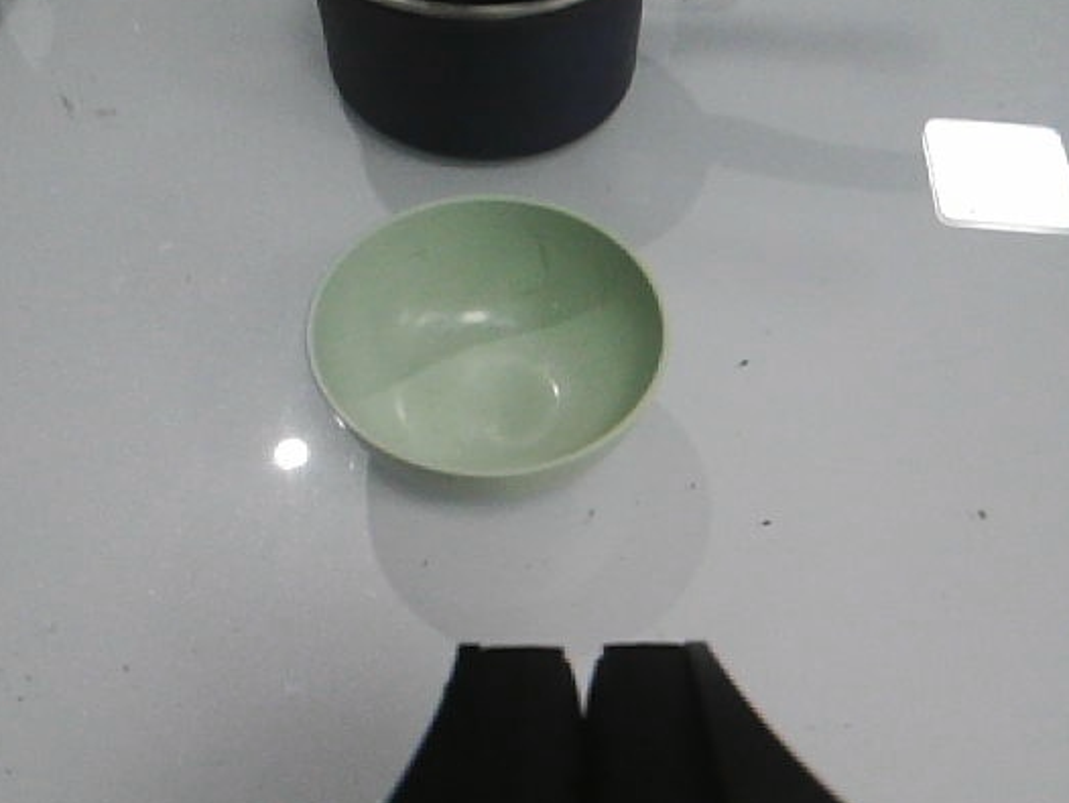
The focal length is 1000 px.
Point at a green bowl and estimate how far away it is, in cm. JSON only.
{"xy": [486, 336], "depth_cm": 45.1}
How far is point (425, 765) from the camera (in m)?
0.089
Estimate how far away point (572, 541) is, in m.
0.404
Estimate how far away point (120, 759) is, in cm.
34.9
